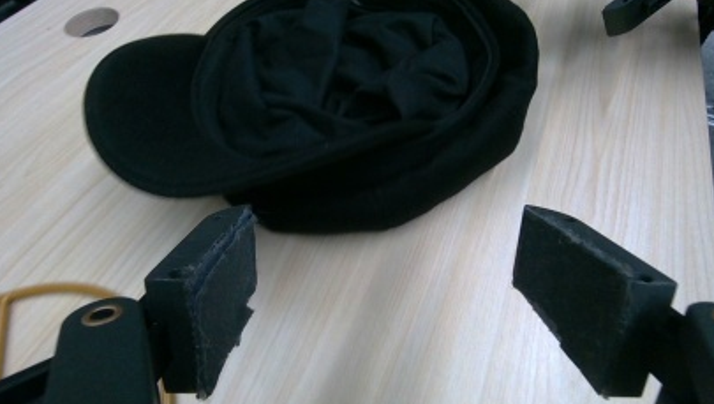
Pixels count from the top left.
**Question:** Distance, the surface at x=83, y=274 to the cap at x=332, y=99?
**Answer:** 18.7 cm

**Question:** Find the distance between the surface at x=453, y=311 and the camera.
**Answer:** 20.0 cm

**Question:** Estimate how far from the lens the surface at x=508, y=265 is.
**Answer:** 21.4 cm

